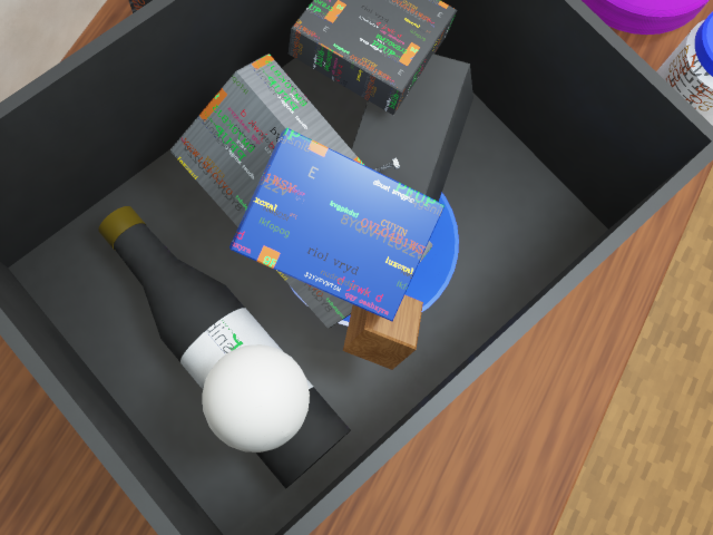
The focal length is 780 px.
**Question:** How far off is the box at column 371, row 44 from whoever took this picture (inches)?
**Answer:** 20.1

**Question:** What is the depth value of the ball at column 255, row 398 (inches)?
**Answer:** 18.0

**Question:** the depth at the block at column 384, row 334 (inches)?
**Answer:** 19.4

